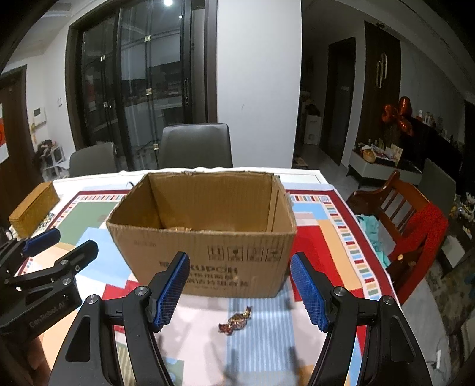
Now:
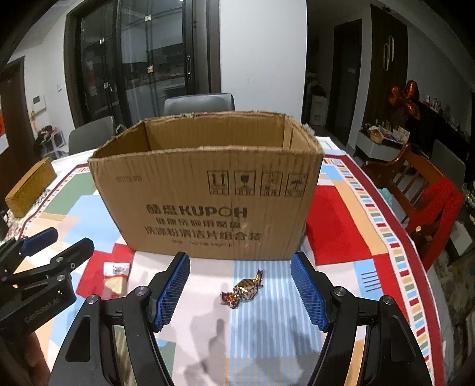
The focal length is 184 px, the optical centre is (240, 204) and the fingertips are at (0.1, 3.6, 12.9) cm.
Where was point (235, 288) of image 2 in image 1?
[229, 321]
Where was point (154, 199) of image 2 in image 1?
[165, 258]
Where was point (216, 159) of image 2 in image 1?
[214, 239]
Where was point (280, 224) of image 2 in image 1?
[263, 276]
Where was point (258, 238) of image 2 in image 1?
[246, 285]
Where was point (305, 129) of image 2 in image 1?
[287, 197]
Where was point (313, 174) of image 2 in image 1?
[286, 246]
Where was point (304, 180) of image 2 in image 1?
[280, 251]
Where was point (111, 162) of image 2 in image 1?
[129, 231]
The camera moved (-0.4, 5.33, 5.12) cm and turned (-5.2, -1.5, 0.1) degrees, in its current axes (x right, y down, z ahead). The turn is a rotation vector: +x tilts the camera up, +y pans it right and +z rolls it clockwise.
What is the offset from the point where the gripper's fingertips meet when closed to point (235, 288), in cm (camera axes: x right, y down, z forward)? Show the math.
In image 1: (229, 321)
Lens distortion: too large to triangulate
Depth ≈ 18.9 cm
Right of the camera ≈ -0.6 cm
Down from the camera ≈ 9.4 cm
From the fingertips = (right, down, depth) − fingertips = (-0.6, 9.4, 18.9) − (0.1, 3.6, 12.9) = (-0.7, 5.8, 6.0) cm
Between the fingers? no
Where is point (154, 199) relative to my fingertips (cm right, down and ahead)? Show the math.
In image 1: (165, 258)
Lens distortion: too large to triangulate
Depth ≈ 16.2 cm
Right of the camera ≈ -8.2 cm
Down from the camera ≈ -0.5 cm
From the fingertips = (right, down, depth) − fingertips = (-8.2, -0.5, 16.2) − (0.1, 3.6, 12.9) = (-8.3, -4.1, 3.3) cm
Between the fingers? no
